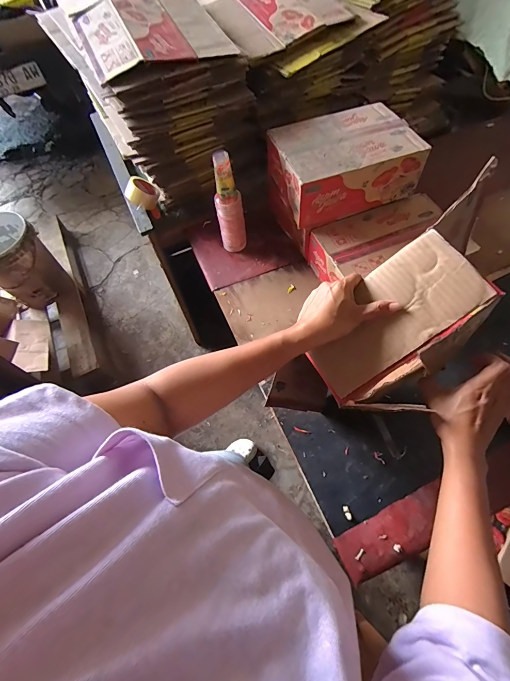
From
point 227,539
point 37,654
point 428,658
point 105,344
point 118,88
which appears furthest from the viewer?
point 105,344

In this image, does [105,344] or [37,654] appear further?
[105,344]

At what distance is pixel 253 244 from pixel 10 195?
2.136m

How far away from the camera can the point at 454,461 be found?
0.395 metres

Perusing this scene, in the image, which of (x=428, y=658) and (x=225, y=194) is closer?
(x=428, y=658)

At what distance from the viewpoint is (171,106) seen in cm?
83.6

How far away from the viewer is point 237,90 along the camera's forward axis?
2.878 ft

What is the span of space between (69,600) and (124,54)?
102.5cm

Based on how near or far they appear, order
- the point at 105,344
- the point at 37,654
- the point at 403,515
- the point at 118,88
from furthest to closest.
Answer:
the point at 105,344 → the point at 118,88 → the point at 403,515 → the point at 37,654

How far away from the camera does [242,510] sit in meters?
0.274

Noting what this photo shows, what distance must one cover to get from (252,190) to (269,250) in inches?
8.14

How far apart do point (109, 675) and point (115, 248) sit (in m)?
2.031

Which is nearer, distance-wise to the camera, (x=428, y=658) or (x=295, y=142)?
(x=428, y=658)

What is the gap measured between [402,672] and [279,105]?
1162 mm

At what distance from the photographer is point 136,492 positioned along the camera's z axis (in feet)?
0.738

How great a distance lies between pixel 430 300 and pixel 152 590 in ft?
1.351

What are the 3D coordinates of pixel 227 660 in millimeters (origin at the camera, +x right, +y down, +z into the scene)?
(-16, 185, 188)

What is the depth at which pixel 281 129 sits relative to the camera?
83.5 centimetres

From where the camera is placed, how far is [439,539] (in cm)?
37.5

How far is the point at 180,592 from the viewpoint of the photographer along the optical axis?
199 millimetres

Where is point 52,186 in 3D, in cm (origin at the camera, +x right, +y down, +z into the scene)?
(-142.8, -108.6, 228.2)

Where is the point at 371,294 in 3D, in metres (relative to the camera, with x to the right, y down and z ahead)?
(0.161, -0.064, 0.446)

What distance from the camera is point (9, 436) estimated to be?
22.0cm
